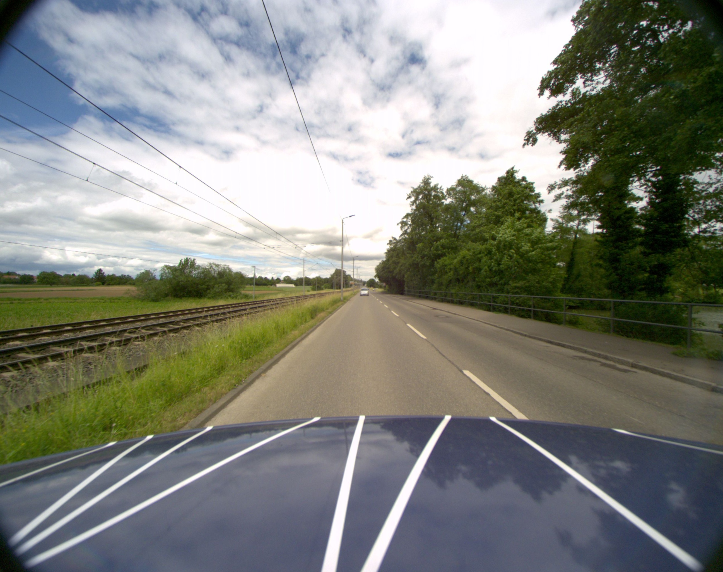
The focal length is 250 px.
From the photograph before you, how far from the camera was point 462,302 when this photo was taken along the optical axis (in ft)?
68.9

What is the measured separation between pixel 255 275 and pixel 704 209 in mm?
40516

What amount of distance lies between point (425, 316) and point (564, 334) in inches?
257

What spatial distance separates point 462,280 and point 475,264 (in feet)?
15.4

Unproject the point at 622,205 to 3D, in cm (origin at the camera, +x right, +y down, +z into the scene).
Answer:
(1286, -411, 1257)

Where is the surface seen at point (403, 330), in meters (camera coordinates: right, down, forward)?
(1.51, 1.57, 9.51)

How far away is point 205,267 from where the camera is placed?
193 ft

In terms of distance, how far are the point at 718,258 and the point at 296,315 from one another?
1966 centimetres

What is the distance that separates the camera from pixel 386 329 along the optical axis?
32.1ft

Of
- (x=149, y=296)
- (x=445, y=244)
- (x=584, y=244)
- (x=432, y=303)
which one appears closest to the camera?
(x=432, y=303)

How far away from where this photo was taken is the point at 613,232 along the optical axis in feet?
40.7

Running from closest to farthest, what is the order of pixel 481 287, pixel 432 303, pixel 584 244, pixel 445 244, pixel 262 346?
pixel 262 346 < pixel 481 287 < pixel 432 303 < pixel 445 244 < pixel 584 244

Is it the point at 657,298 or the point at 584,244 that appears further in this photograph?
the point at 584,244

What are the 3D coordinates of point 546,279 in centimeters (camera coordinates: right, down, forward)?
(973, -51, 1349)

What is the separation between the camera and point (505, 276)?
1602cm

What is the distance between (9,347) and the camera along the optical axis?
7.16m

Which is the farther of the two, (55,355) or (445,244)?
(445,244)

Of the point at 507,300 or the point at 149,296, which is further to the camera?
the point at 149,296

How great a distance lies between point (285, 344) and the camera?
24.0ft

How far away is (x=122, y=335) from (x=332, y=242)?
1978cm

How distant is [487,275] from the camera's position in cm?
1656

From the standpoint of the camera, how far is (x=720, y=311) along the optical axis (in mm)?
5717

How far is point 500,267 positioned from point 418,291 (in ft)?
79.9
